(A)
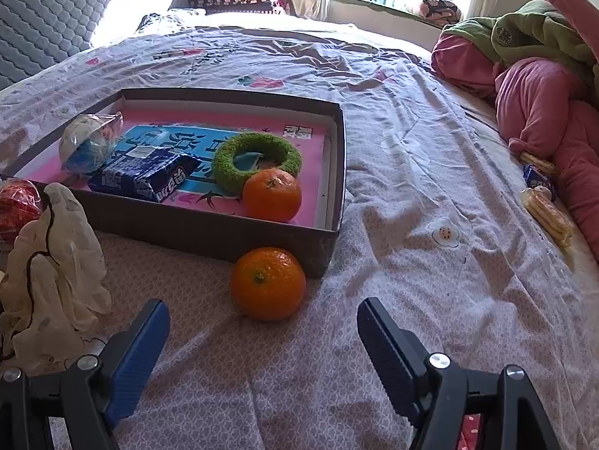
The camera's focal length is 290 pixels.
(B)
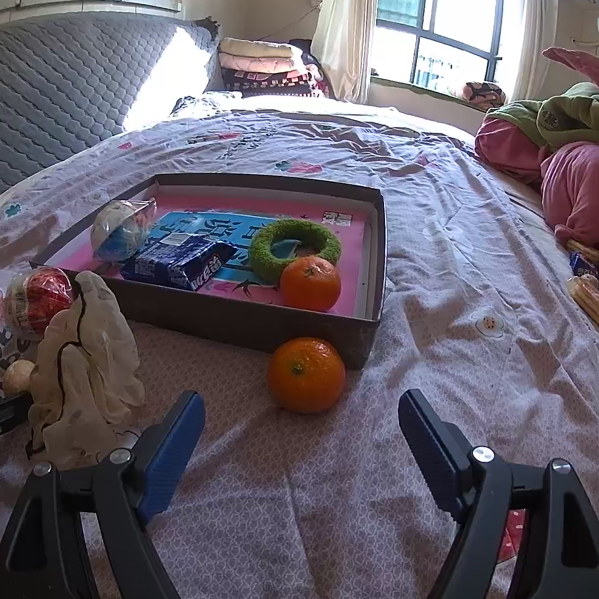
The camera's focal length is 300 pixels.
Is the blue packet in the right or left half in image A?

left

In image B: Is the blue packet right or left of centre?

left

